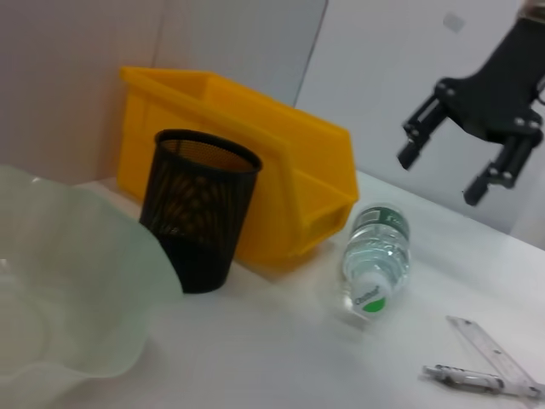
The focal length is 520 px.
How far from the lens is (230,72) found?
66.6cm

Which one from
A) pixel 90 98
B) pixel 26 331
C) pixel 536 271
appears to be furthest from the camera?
pixel 536 271

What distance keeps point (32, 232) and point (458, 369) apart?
32.4 cm

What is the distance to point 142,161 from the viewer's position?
0.497 m

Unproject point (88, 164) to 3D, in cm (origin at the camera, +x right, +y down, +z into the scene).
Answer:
(-17.2, -4.1, 50.6)

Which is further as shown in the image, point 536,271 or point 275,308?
point 536,271

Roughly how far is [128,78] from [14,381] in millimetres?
325

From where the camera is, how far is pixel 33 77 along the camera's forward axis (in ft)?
1.338

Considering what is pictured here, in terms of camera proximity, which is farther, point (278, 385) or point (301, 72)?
point (301, 72)

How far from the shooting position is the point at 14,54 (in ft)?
1.263

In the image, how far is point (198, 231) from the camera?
0.378m

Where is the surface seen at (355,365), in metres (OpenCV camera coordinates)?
(0.064, 0.114, 0.373)

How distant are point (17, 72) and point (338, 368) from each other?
1.053 ft

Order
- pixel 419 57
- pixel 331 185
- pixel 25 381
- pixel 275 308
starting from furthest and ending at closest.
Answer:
1. pixel 419 57
2. pixel 331 185
3. pixel 275 308
4. pixel 25 381

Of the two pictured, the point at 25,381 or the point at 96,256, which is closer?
the point at 25,381

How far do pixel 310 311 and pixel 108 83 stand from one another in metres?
0.276

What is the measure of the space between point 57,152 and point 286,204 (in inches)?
8.32

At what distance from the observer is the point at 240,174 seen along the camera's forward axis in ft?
1.190

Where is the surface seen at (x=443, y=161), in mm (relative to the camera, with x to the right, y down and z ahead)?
(280, -72, 828)

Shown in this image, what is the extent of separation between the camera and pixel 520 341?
1.597 feet

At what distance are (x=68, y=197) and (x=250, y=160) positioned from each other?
0.138 meters

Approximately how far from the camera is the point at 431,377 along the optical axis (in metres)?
0.388

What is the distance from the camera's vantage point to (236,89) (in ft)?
1.893
